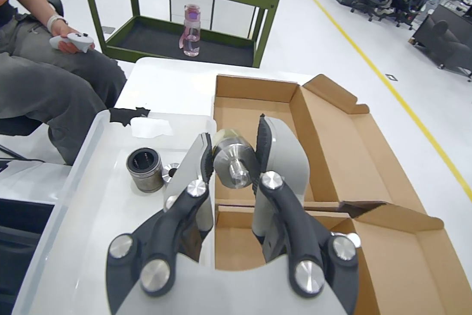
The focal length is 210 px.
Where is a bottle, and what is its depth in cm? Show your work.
Position in the image: (190, 38)
Endpoints: (188, 56), (192, 4)
Size in the image = sqrt((192 - 188)**2 + (56 - 4)**2) = 52 px
Real size ~ 22.1 cm
Depth = focal length * real size / size in the image = 210 * 22.1 / 52 = 89.2 cm
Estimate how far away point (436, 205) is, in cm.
116.0
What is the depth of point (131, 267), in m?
0.065
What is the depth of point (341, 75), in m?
1.934
